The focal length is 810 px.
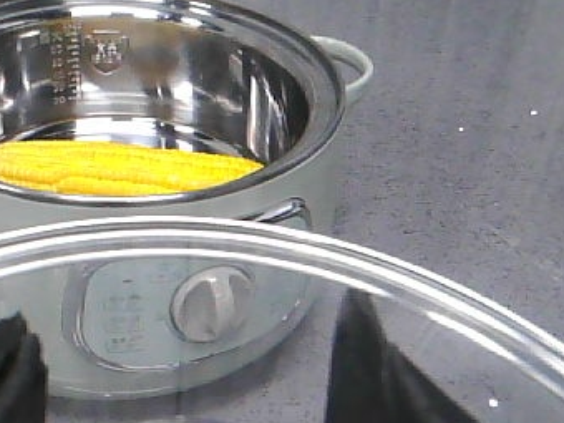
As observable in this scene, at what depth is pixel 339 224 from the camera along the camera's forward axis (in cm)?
55.5

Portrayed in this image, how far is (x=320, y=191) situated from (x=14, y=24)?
0.222m

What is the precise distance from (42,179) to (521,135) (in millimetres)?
422

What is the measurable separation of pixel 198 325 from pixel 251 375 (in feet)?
0.264

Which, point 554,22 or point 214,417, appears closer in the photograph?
point 214,417

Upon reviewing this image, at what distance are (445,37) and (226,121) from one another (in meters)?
0.402

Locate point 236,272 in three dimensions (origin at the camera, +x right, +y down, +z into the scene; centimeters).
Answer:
(-2.0, 2.7, 36.1)

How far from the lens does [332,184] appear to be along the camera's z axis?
1.317ft

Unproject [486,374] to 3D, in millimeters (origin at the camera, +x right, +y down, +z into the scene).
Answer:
(109, 87, 453)

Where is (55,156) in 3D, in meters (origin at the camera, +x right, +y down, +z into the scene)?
(-0.119, -0.029, 0.418)

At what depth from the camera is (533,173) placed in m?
0.639

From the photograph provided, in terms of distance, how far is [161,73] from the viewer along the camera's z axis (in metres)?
0.517

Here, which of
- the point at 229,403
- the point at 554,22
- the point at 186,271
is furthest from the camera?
the point at 554,22

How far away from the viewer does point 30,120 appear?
501mm

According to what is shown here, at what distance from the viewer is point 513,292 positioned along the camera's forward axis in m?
0.518

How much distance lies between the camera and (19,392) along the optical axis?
10.2 centimetres

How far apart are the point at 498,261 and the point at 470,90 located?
24.9 centimetres

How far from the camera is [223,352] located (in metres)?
0.390

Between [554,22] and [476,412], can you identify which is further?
[554,22]

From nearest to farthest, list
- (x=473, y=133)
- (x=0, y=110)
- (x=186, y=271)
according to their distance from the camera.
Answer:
1. (x=186, y=271)
2. (x=0, y=110)
3. (x=473, y=133)

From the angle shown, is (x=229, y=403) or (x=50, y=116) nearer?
(x=229, y=403)

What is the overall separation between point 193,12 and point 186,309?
0.217m

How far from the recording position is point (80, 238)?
0.196 metres
